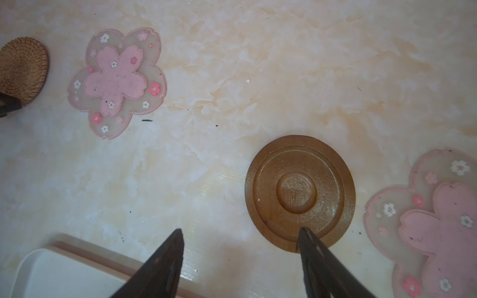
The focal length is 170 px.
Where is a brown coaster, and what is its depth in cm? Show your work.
Position in the image: (299, 193)
Endpoints: (246, 202), (353, 183)
Apparent span = sqrt((353 - 246)^2 + (202 - 183)^2) = 109 px
Actual span ≈ 11.0 cm
Depth = focal length * actual span / apparent span = 170 * 11.0 / 109 = 17.2 cm
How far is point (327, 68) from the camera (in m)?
0.20
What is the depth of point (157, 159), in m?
0.21
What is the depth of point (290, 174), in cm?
17.8
